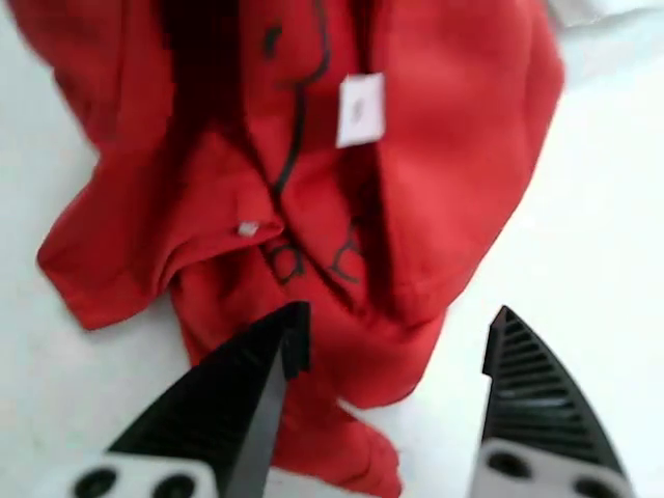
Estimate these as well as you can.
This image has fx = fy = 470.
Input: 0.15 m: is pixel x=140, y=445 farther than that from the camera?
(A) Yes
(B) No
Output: (B) No
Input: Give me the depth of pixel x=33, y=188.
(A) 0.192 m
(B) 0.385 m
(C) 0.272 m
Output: (A) 0.192 m
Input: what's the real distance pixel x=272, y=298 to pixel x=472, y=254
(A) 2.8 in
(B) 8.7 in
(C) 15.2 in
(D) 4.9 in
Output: (A) 2.8 in
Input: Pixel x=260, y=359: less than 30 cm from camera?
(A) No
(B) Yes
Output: (B) Yes
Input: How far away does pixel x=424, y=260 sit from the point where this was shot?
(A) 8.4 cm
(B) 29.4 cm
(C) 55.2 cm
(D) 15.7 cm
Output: (D) 15.7 cm
